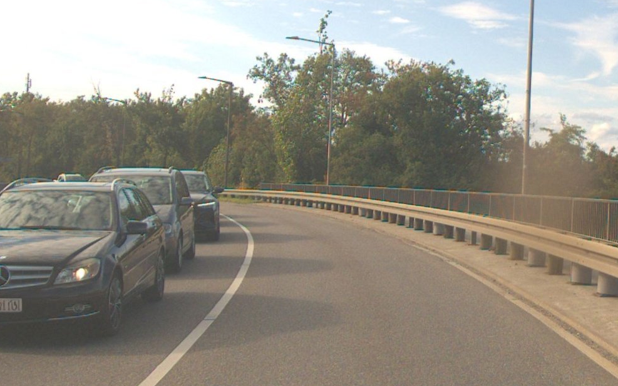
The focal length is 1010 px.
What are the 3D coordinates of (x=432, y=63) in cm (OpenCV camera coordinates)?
(809, -809, 6573)

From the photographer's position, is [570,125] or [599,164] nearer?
[599,164]

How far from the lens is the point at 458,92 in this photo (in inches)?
2303

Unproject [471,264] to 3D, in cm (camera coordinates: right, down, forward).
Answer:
(277, 117, 1709)

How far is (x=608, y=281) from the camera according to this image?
11.8 meters

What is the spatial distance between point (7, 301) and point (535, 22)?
2147 centimetres

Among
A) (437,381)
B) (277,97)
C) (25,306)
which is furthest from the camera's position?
(277,97)

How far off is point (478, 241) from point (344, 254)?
10.8 ft

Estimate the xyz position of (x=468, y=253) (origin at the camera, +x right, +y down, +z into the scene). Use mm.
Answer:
(2992, 1093, 18831)

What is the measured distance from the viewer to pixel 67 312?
9.45m

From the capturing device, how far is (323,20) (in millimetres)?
64359

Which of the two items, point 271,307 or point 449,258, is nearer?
point 271,307

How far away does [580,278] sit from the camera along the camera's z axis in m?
13.2

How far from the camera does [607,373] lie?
305 inches

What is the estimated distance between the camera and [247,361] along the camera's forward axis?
8.54 metres

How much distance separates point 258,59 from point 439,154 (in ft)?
56.8

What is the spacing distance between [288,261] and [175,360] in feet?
31.3

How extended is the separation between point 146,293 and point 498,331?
4.42m

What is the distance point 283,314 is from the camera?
1151 centimetres

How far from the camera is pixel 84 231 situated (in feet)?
35.3

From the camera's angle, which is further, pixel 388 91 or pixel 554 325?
pixel 388 91

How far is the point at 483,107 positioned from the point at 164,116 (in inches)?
1233

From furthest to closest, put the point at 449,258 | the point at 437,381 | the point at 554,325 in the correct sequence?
the point at 449,258 > the point at 554,325 > the point at 437,381
